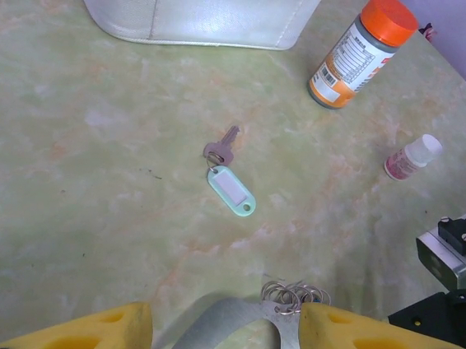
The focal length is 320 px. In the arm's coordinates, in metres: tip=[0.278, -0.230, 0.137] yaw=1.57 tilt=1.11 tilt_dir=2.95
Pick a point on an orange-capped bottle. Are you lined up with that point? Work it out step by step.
Orange-capped bottle: pixel (384, 24)
Spot straight below the gripper: (152, 348)
Gap right in the image ≈ 0.157 m
Gap up in the image ≈ 0.264 m
Image right, in the arm's axes = (cos(yaw), sin(yaw)) = (cos(1.57), sin(1.57)) = (0.001, 1.000)
Image up, in the arm's axes = (-sin(yaw), cos(yaw)) = (-1.000, 0.001)
Move = gap right * image right + gap up * image up = 0.157 * (0.001, 1.000) + 0.264 * (-1.000, 0.001) = (-0.264, 0.157) m
Target = tip + move = (0.278, -0.230) + (-0.264, 0.157) = (0.014, -0.073) m
Length of the move = sqrt((-0.264)^2 + 0.157^2) = 0.307 m
Lined up (within 0.02 m)? 0.307 >= 0.02, so no
